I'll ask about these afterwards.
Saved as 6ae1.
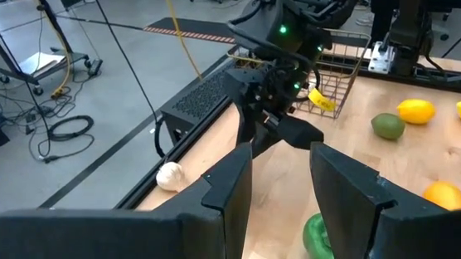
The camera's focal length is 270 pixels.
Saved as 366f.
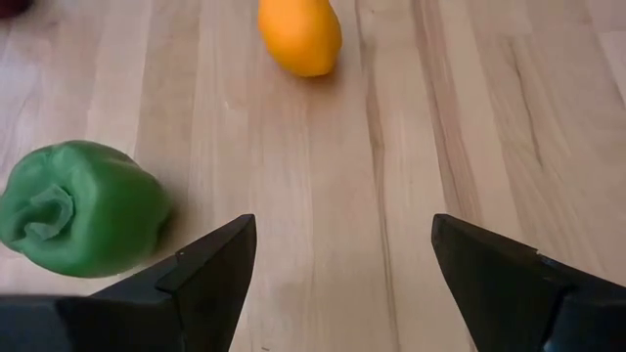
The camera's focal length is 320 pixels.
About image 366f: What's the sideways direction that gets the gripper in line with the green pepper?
left

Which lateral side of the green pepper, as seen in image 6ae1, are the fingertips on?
left

